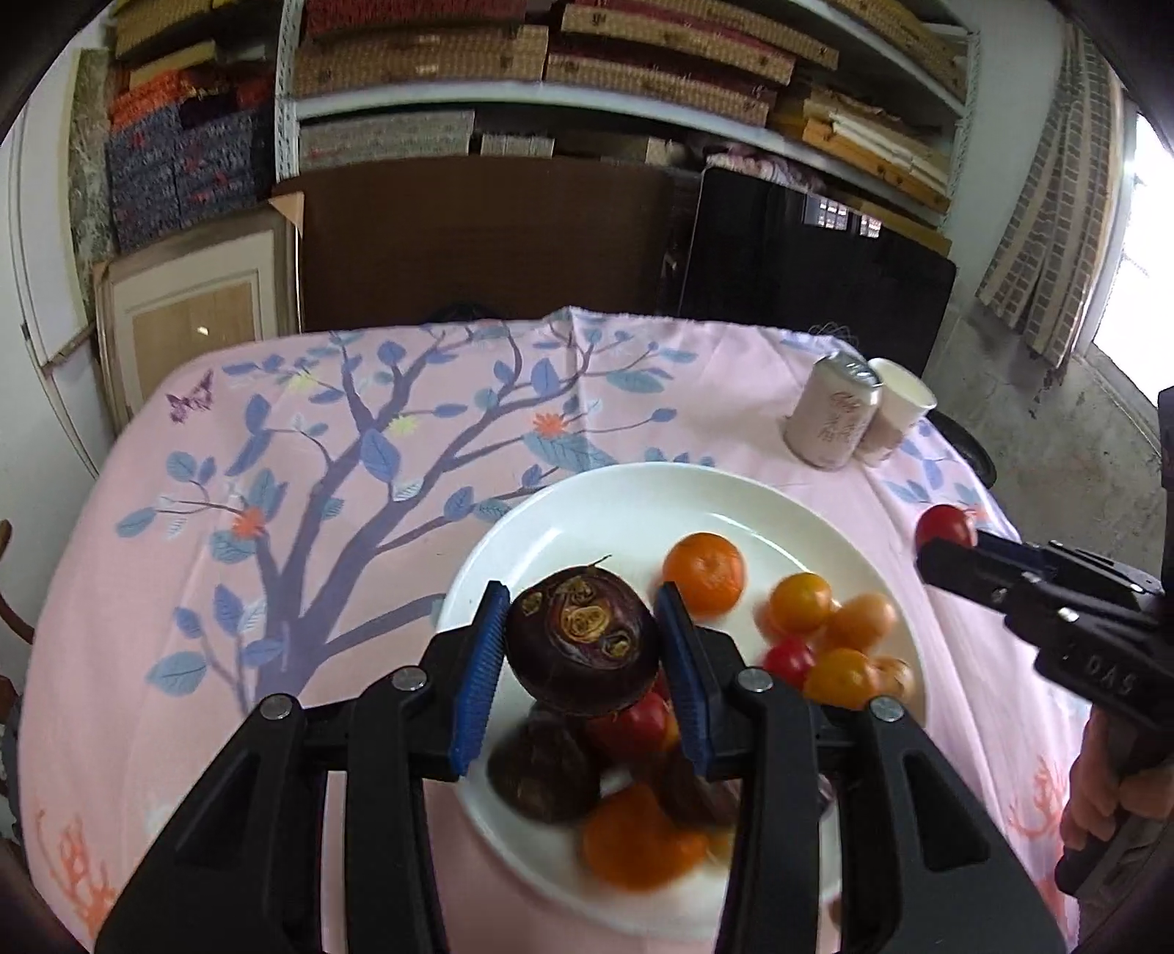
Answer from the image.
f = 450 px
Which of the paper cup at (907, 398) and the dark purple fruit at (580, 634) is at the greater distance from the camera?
the paper cup
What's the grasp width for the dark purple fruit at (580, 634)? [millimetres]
36 millimetres
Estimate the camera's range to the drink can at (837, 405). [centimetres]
31.4 centimetres
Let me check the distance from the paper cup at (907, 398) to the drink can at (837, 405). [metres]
0.074 metres
